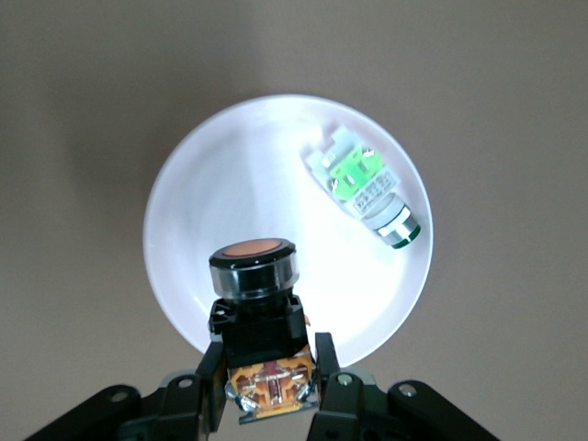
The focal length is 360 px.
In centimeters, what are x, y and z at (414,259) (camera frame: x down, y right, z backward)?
(2.5, 8.0, -24.1)

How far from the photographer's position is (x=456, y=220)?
0.825ft

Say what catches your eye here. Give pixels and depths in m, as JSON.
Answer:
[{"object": "orange switch", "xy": [253, 302], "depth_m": 0.128}]

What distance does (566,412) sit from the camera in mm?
282

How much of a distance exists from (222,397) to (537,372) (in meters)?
0.26

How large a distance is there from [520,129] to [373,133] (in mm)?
110

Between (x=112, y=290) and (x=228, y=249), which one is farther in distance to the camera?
(x=112, y=290)

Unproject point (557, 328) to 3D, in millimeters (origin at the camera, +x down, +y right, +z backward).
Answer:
(82, 201, -270)

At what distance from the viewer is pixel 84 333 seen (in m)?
0.24

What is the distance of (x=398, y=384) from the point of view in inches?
4.43

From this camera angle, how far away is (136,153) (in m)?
0.23

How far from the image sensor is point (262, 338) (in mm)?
131

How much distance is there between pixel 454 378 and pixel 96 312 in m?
0.27

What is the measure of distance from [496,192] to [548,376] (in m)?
0.15

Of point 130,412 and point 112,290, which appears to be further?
point 112,290

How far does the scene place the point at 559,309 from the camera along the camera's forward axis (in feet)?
0.88

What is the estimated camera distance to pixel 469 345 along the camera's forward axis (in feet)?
0.88

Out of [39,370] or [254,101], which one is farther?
[39,370]
